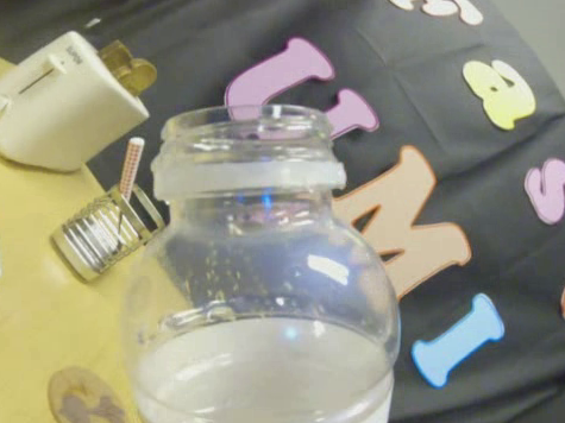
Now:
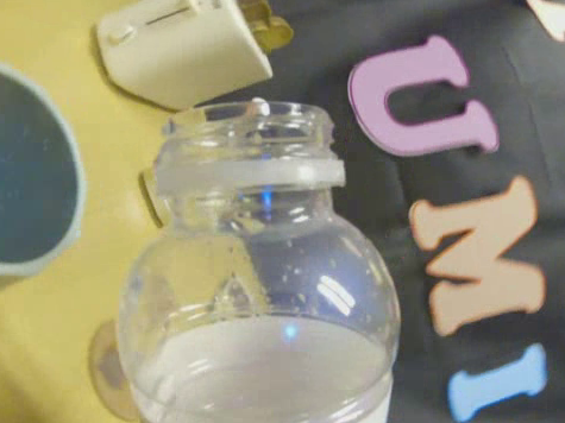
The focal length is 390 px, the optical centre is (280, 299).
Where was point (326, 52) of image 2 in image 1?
[196, 80]
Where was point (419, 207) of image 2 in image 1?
hidden
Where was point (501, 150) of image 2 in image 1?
[382, 126]
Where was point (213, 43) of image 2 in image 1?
[84, 98]
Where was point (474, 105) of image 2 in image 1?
[345, 93]
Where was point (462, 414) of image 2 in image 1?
[437, 378]
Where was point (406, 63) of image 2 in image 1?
[273, 71]
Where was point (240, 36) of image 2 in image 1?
[107, 85]
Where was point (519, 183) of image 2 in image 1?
[408, 151]
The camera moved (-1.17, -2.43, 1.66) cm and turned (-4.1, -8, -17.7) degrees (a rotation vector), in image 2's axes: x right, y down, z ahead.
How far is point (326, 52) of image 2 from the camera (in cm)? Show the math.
Same point in image 1: (196, 80)
Lens distortion: too large to triangulate
Depth ≈ 66.7 cm
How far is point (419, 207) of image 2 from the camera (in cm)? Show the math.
Same point in image 1: hidden, so can't triangulate
Depth ≈ 75.0 cm
